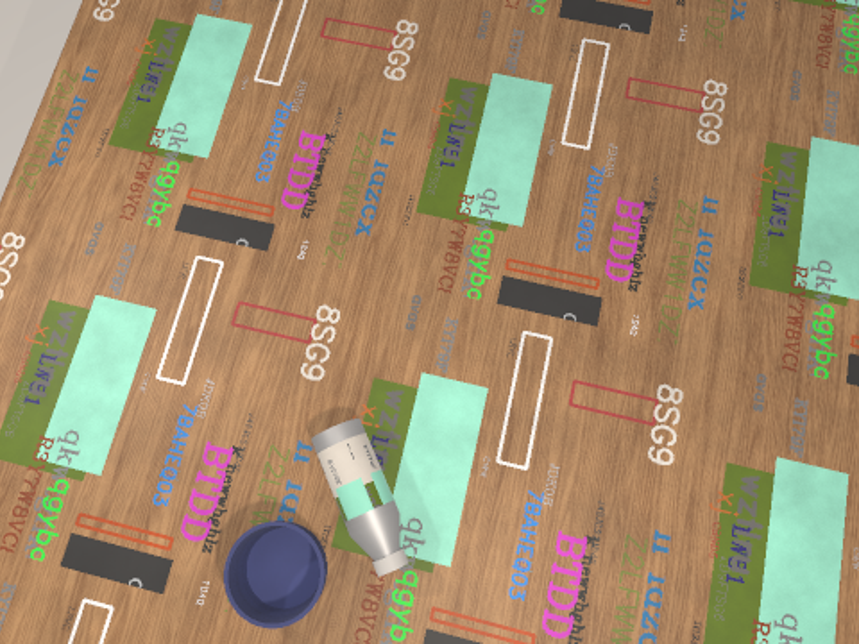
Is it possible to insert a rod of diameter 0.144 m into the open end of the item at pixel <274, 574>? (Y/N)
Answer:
N
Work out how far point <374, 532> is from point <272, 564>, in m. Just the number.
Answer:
0.109
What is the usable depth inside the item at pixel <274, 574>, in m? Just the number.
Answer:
0.053
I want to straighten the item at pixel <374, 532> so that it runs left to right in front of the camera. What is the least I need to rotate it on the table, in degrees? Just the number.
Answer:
66
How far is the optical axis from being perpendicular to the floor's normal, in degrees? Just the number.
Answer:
76
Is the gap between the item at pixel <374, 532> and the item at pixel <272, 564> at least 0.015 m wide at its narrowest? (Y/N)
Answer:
Y
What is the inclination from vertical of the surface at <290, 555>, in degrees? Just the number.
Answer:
90
